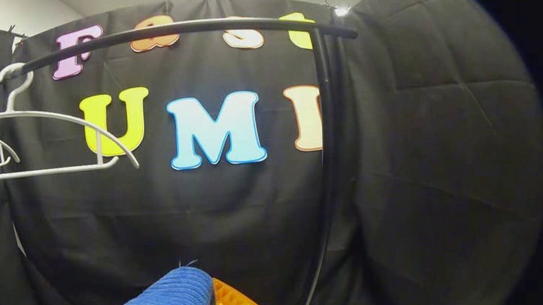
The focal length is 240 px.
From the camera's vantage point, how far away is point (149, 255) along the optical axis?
0.738 meters

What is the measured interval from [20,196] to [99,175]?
0.521m

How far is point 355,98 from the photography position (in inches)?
38.01

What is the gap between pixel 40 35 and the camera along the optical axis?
0.644 meters

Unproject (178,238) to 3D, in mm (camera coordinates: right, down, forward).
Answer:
(-340, 371, 769)

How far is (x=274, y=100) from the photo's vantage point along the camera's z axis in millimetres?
905

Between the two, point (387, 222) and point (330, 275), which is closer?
point (387, 222)

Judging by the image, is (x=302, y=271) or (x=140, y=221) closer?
(x=140, y=221)

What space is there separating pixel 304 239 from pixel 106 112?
1041mm

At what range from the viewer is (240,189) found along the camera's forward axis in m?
0.849

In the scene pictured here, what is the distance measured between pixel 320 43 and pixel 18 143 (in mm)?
1357

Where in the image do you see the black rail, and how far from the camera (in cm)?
[178,27], 20.7 cm

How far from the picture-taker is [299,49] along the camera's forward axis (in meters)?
0.963

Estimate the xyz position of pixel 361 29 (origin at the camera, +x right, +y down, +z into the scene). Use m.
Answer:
(0.485, -0.664, 0.907)

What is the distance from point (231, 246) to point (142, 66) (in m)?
0.941

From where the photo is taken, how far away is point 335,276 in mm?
957

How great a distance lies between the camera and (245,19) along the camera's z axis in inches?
8.79
